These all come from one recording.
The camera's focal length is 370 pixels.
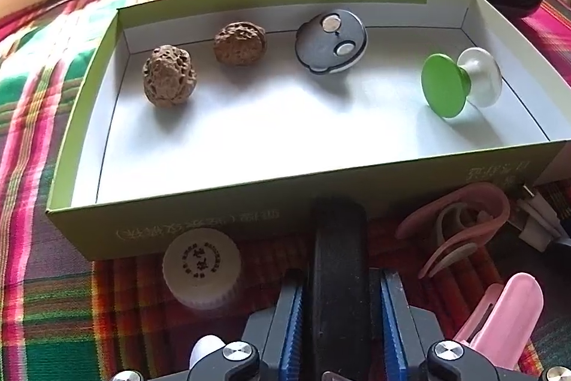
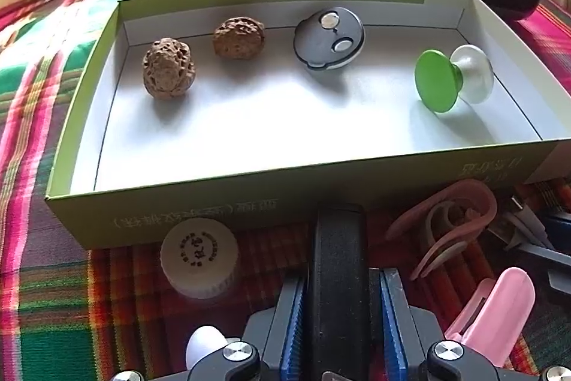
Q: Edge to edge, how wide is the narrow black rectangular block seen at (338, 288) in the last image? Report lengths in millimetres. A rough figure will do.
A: approx. 19 mm
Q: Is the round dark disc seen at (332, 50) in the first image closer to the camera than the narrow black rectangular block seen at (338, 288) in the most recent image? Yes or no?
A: no
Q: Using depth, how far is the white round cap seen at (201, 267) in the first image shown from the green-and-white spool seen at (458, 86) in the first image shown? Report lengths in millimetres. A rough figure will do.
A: approx. 139 mm
